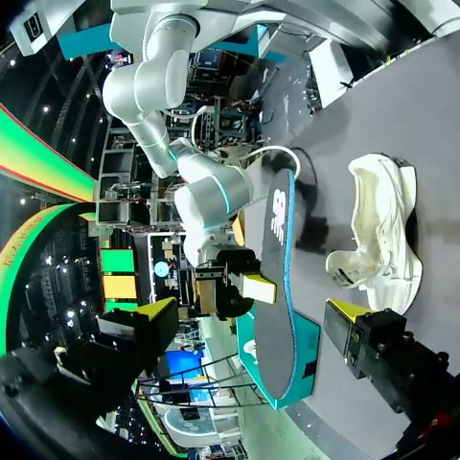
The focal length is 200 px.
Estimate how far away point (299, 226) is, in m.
0.62
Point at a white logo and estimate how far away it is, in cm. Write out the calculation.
Location: (279, 206)
Edges: (277, 236), (280, 191)
Size in pixels = √((280 - 277)² + (236 - 191)²) = 45 px
Real size ≈ 4.8 cm
Distance from the camera = focal length × real size / size in pixels = 200 × 4.8 / 45 = 21.3 cm
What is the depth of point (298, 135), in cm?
59.9
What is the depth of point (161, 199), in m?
2.16
